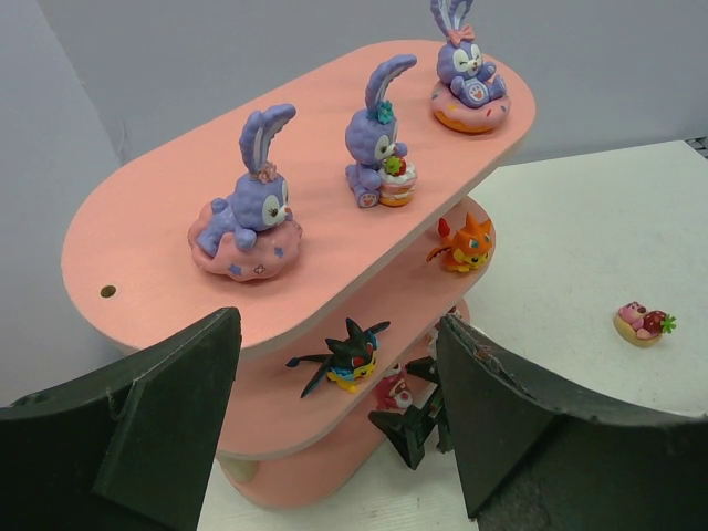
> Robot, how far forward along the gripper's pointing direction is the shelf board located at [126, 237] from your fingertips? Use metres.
Roughly 0.095 metres ahead of the tips.
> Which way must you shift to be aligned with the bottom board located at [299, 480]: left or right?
Confirmed: left.
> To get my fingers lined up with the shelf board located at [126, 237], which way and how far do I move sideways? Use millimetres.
About 131 millimetres left.
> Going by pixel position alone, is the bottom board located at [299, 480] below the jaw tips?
Yes.
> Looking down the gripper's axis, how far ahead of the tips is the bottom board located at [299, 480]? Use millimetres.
41 millimetres.
